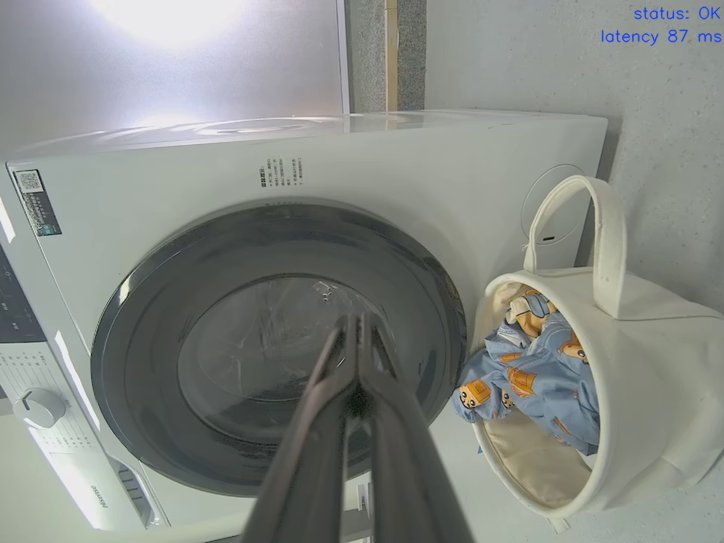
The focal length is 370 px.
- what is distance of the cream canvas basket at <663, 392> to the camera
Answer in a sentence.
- From the lens, the cream canvas basket at <663, 392> is about 335 millimeters away.
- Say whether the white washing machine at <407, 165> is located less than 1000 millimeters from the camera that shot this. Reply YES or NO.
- YES
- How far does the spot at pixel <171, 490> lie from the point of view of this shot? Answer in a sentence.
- In camera coordinates, the spot at pixel <171, 490> has a depth of 563 millimeters.
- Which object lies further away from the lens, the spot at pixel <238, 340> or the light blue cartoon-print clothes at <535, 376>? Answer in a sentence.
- As for the spot at pixel <238, 340> and the light blue cartoon-print clothes at <535, 376>, the farther away is the spot at pixel <238, 340>.
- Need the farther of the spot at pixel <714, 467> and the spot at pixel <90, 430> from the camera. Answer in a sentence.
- Seen from the camera, of the spot at pixel <714, 467> and the spot at pixel <90, 430> the further one is the spot at pixel <90, 430>.
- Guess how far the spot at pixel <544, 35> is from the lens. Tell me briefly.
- The depth of the spot at pixel <544, 35> is 614 millimeters.
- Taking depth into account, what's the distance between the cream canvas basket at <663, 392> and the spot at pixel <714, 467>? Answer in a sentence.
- The actual distance between the cream canvas basket at <663, 392> and the spot at pixel <714, 467> is close to 192 millimeters.
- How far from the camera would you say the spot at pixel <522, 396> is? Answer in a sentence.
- The z-distance from the camera to the spot at pixel <522, 396> is 440 millimeters.
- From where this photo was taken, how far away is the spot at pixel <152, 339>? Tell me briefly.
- The spot at pixel <152, 339> sits 433 millimeters from the camera.
